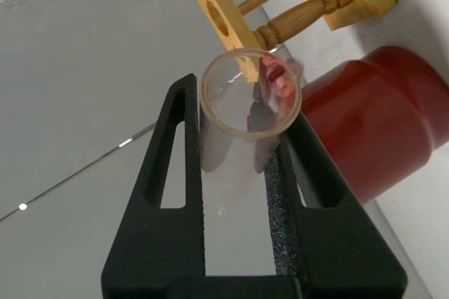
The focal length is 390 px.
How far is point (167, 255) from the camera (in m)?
0.07
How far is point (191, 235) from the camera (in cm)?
7.6
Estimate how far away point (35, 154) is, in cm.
42.0
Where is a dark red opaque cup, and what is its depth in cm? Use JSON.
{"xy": [380, 109], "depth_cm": 21.3}
